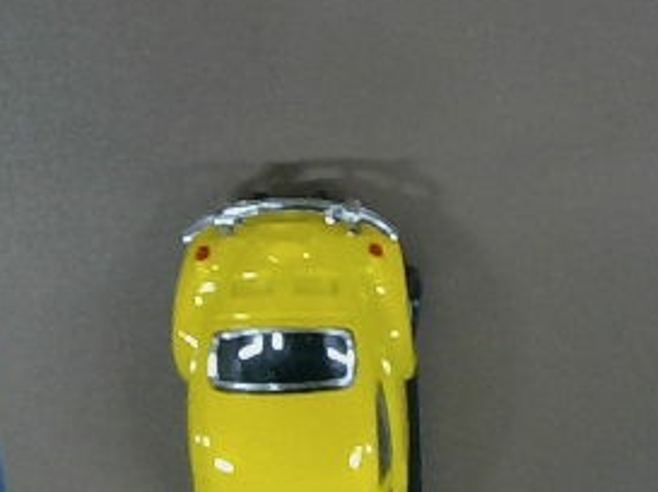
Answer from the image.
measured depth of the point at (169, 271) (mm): 233
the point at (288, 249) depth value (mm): 207
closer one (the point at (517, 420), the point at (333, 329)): point at (333, 329)
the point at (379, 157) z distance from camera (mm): 219
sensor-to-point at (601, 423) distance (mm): 237
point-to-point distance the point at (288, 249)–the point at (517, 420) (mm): 68
